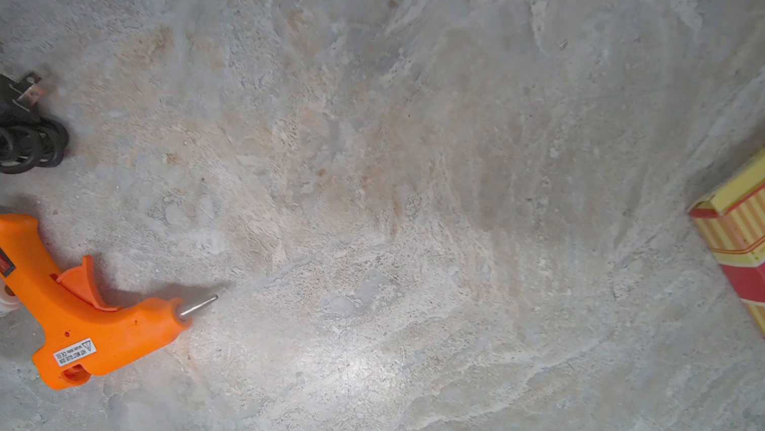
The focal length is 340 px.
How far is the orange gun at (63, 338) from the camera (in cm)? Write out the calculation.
Real size ≈ 7.5 cm
Opposite edges: (45, 382), (92, 271)
Size in the image = √((92 − 45)² + (382 − 271)²) = 121 px
Depth = focal length × real size ÷ size in the image = 340 × 7.5 ÷ 121 = 21.1 cm
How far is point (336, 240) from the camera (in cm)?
21.5
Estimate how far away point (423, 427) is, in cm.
23.0
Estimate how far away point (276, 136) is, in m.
0.21
